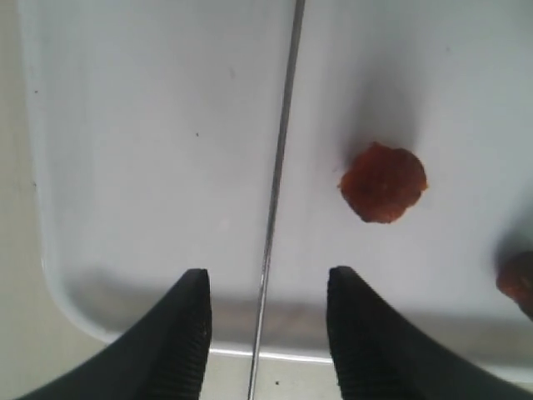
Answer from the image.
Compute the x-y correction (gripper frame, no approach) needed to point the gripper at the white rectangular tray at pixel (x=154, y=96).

Shift 4 centimetres left and 5 centimetres up.

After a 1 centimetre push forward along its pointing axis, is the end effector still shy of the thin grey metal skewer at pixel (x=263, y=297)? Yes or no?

yes

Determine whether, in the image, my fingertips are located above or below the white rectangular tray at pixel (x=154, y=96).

The fingertips appear below the white rectangular tray at pixel (x=154, y=96) in the image.

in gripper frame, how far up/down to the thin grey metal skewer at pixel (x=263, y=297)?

It's 2 centimetres down.

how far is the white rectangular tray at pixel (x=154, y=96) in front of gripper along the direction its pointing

About 4 centimetres along the axis.

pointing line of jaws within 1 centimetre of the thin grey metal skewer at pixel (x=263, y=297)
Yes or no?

no

